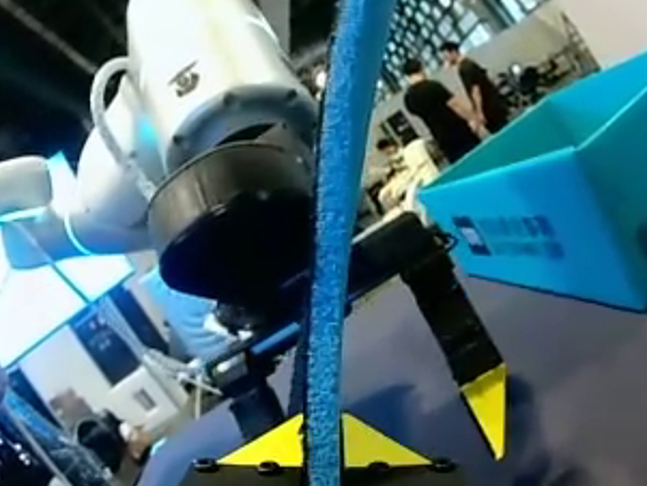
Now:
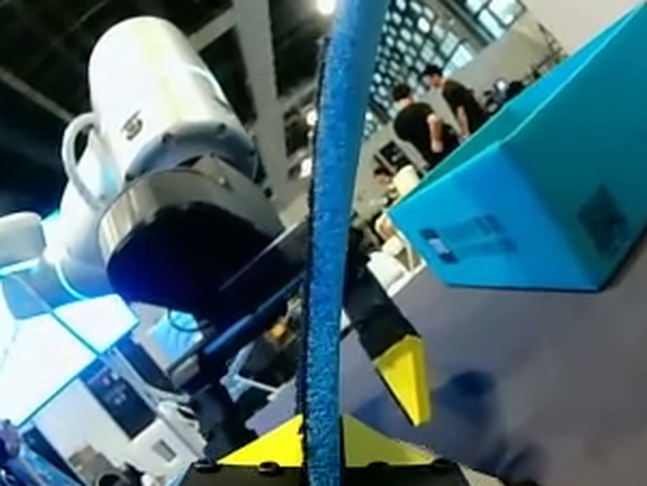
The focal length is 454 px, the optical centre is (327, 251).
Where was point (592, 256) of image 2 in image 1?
[645, 277]
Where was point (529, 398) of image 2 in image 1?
[572, 415]
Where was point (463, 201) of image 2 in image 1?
[512, 198]
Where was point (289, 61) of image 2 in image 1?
[305, 20]
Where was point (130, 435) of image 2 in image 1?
[112, 382]
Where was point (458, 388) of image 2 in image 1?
hidden
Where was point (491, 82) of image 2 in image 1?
[506, 65]
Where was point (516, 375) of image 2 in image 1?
[557, 389]
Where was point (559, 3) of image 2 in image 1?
out of view
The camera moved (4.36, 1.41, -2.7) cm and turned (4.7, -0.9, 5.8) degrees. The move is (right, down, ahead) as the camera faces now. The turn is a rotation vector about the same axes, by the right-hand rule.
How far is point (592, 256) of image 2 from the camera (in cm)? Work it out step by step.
Same point in image 1: (645, 277)
Lens distortion: too large to triangulate
Estimated depth ≈ 30.9 cm
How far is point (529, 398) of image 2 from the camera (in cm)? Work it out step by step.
Same point in image 1: (572, 415)
Lens distortion: too large to triangulate
Estimated depth ≈ 27.6 cm
